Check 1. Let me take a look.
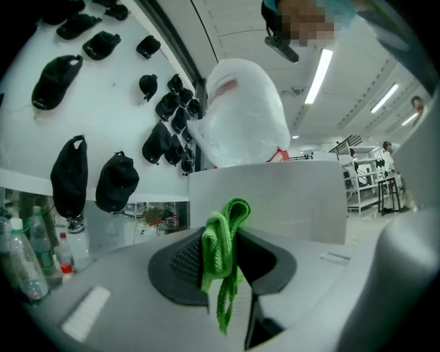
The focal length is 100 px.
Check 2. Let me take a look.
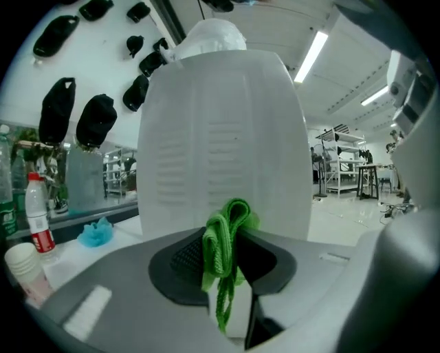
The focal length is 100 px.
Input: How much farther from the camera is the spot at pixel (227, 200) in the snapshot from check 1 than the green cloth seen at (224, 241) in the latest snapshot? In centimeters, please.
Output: 7.7cm
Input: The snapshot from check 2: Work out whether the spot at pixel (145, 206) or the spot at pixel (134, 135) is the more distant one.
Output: The spot at pixel (134, 135)
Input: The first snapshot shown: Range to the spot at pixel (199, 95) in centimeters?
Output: 120.0cm
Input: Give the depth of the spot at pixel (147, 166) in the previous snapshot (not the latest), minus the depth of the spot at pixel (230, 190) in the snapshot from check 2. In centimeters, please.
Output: 38.6cm
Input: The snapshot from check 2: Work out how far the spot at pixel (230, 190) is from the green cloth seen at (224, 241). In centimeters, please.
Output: 6.2cm
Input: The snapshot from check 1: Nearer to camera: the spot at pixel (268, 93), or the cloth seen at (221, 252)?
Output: The cloth seen at (221, 252)
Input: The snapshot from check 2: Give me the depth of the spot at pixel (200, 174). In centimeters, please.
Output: 13.5cm
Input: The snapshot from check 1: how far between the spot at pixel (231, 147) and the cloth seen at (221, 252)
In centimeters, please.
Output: 19.1cm
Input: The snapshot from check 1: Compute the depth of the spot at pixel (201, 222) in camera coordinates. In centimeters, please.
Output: 16.3cm
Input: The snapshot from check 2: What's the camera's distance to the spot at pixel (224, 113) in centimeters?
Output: 13.1cm
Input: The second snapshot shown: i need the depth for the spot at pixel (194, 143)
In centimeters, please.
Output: 13.6cm
